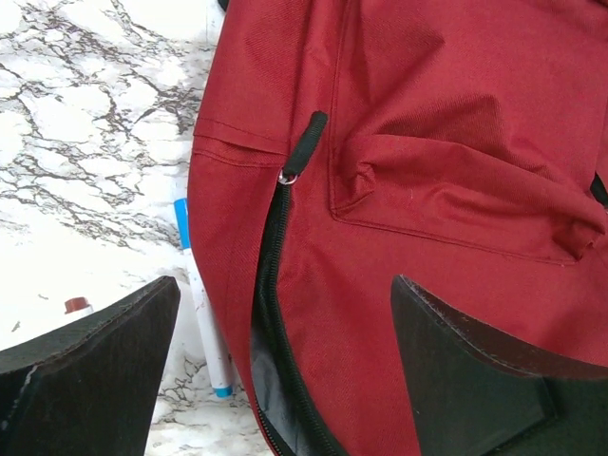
[request] whether the point at (77, 378) is farther from the viewer than the point at (481, 55)
[reply] no
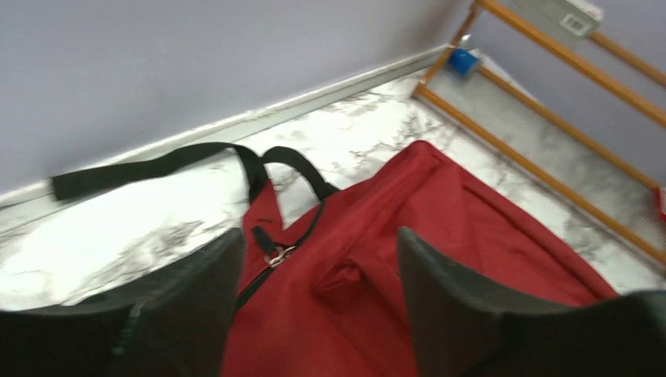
[request] whether the point at (585, 23) is farther from the viewer than the bench at (94, 243)
[reply] yes
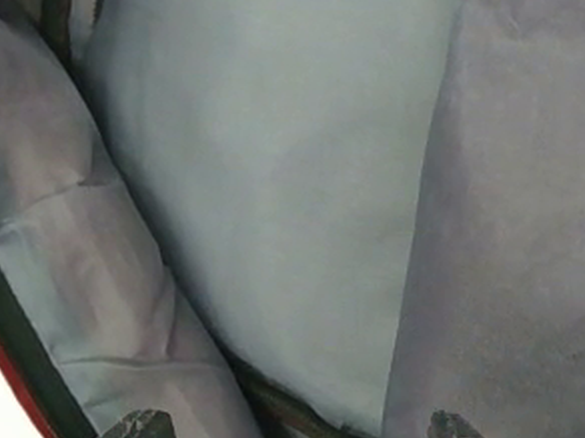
[request] whether the point at (501, 121) is farther from the viewer than the point at (25, 121)
[reply] no
